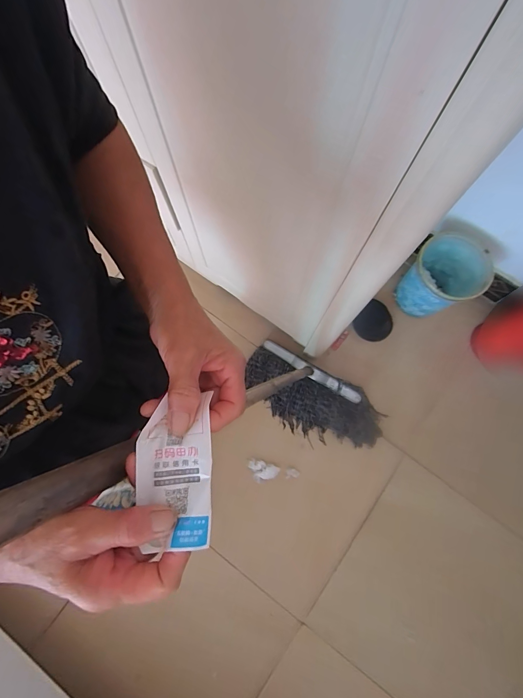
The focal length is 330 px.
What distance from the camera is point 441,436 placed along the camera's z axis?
1.087 m

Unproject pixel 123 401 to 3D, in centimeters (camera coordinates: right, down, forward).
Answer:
(-13.7, 5.2, 32.5)

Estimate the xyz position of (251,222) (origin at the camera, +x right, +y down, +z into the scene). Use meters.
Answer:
(-0.019, -0.258, 0.666)

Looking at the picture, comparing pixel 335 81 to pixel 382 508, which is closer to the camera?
pixel 335 81

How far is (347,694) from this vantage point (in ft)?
3.067

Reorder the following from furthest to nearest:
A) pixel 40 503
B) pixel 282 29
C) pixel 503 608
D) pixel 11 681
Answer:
1. pixel 503 608
2. pixel 11 681
3. pixel 282 29
4. pixel 40 503

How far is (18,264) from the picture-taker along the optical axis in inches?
7.56

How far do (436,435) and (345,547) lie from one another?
18.41 inches

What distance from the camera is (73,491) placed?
20.6cm

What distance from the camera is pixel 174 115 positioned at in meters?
0.526

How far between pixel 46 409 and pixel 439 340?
1242mm

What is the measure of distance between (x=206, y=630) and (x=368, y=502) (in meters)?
0.624

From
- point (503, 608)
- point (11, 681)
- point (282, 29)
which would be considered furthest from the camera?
point (503, 608)

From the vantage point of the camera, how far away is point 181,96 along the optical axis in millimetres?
491

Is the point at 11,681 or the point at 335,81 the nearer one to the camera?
the point at 335,81

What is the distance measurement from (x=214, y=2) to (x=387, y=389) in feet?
3.619

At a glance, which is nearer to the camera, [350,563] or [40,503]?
[40,503]

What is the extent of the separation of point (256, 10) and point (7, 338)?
371 millimetres

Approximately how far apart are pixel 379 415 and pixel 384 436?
7.3 centimetres

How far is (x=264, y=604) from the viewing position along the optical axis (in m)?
0.991

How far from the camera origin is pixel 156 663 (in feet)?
2.994

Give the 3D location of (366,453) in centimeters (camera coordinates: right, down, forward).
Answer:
(34.9, 34.8, 109.2)

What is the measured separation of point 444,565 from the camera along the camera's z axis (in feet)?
3.298
